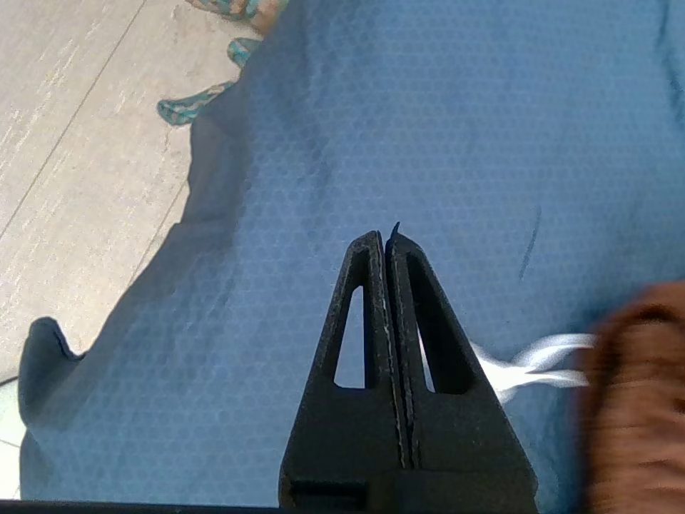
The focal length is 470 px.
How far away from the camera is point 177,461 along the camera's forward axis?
0.759 ft

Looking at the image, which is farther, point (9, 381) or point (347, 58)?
point (9, 381)

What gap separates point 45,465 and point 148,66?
2.317 ft

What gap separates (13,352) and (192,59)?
0.559m

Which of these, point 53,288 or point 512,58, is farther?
point 53,288

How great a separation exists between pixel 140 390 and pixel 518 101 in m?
0.270

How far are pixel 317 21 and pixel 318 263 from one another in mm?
142

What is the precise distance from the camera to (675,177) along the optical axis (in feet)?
1.042

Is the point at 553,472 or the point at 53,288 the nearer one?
the point at 553,472

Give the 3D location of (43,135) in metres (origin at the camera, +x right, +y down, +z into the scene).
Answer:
(-0.472, -0.190, 0.720)

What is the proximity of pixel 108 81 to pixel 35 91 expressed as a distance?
0.354 ft

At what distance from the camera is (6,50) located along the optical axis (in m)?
0.706

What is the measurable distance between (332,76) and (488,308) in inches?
6.20

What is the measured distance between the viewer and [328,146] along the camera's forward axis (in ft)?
0.814

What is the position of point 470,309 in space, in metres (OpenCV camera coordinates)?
(0.072, 0.030, 0.265)

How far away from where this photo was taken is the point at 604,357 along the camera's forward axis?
28.1 cm

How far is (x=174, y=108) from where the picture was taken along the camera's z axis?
2.591 ft

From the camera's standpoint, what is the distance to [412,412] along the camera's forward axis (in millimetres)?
76

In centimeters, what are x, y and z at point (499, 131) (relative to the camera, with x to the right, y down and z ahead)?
(9.2, -7.4, 27.5)

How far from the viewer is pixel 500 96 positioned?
276 mm

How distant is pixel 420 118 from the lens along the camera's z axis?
26.0cm
